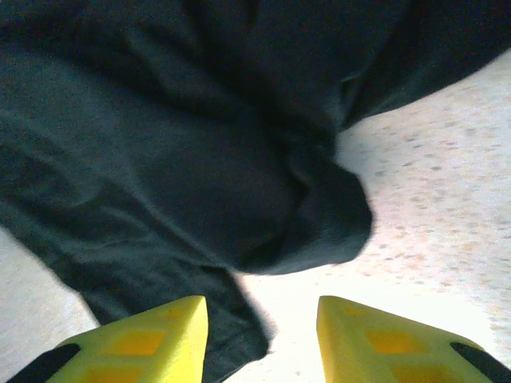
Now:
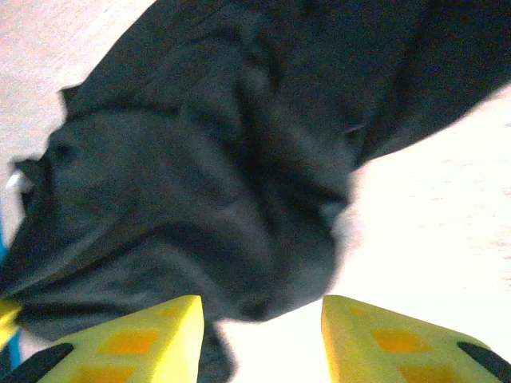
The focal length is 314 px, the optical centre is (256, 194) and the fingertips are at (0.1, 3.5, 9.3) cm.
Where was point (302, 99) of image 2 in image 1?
[284, 38]
